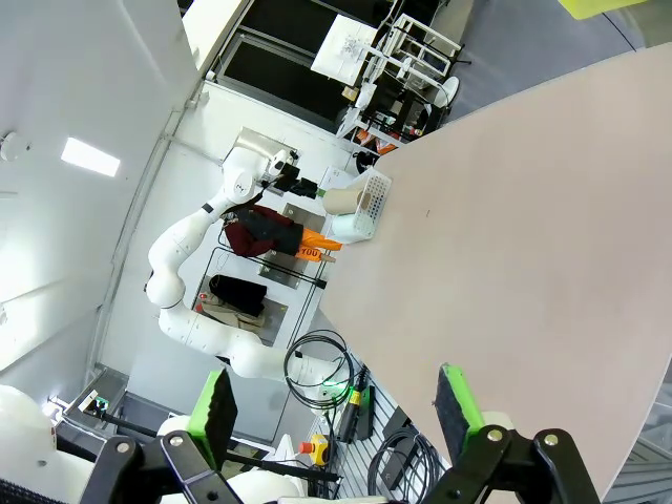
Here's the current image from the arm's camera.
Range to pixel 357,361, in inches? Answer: Close to 46.6 inches.
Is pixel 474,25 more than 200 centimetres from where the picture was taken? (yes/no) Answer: yes
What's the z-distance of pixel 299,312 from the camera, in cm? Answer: 456.1 centimetres, roughly.
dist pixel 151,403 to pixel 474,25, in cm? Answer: About 565.6 centimetres, straight-line.
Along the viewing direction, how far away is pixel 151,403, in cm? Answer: Roughly 418.5 centimetres.
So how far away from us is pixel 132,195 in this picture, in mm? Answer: Depth: 3716 millimetres.
